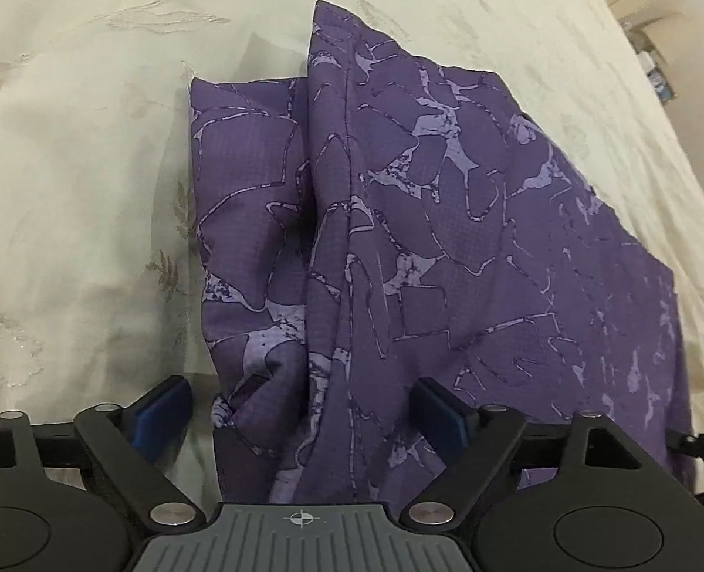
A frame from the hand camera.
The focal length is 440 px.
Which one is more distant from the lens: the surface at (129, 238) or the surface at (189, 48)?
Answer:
the surface at (189, 48)
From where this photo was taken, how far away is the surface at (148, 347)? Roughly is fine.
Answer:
~5 inches
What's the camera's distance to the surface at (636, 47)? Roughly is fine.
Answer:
~56 inches
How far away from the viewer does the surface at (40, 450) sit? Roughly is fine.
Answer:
~3 inches
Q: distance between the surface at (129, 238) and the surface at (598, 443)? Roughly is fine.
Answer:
~6 inches
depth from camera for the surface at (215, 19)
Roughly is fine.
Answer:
~7 inches
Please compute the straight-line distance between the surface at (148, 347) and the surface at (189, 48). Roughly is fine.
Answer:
~5 inches
